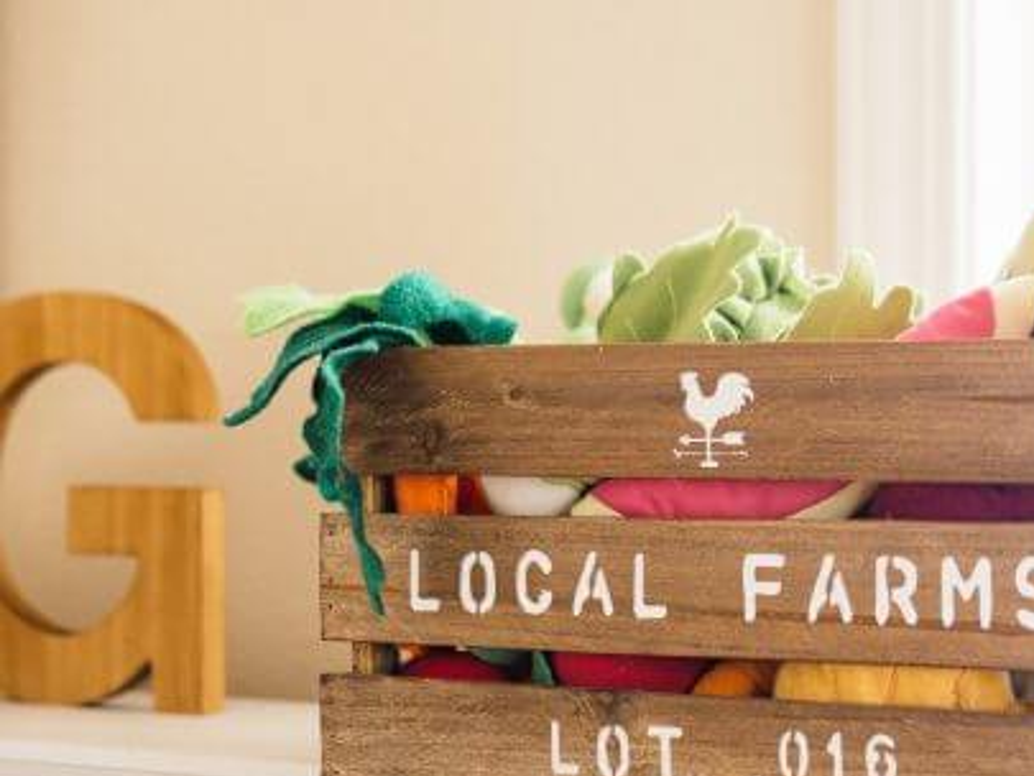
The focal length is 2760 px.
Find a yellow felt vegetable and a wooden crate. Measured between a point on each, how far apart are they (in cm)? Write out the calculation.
Yellow felt vegetable: at (897, 685), depth ≈ 99.0 cm
Wooden crate: at (779, 570), depth ≈ 99.0 cm
Offset in the image plane ≈ 5.9 cm
Depth offset = 99.0 - 99.0 = 0.0 cm
Total distance = sqrt(offset in the image plane^2 + depth offset^2) = sqrt(5.9^2 + 0.0^2) = 5.9 cm
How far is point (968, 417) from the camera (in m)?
0.96
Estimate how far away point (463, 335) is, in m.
1.07
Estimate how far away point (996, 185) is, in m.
1.34
